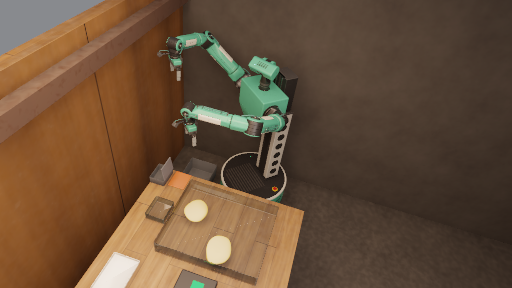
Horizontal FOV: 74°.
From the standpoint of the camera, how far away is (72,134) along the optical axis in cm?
174.1

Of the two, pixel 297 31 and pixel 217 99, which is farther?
pixel 217 99

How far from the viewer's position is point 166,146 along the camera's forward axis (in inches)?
119.33

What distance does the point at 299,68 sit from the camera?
259.4 cm

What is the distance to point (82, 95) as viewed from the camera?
1.73m

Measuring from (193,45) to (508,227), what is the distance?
306.7 centimetres

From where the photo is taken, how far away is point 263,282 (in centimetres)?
180.8

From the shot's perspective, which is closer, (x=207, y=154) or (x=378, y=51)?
(x=378, y=51)

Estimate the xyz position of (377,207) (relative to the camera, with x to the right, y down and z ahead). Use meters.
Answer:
(1.153, 0.603, 3.235)

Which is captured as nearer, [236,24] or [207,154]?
[236,24]

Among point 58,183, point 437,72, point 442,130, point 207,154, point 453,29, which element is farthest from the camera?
point 207,154

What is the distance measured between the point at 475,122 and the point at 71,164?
2.67 meters

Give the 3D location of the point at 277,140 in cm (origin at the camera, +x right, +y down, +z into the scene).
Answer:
(16.7, -2.7, 265.1)

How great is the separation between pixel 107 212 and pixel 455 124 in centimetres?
257.7

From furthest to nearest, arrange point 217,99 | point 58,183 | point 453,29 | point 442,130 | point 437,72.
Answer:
point 217,99
point 442,130
point 437,72
point 453,29
point 58,183

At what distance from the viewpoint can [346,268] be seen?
8.946ft

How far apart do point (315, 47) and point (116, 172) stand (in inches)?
64.47

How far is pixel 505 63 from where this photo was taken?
7.117 ft

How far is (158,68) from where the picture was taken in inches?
96.55

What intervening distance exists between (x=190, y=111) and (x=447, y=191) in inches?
92.77

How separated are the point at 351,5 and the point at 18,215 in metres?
2.19

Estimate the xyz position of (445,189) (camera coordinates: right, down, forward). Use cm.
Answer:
(162.9, 39.1, 292.9)

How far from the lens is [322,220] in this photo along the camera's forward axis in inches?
119.70
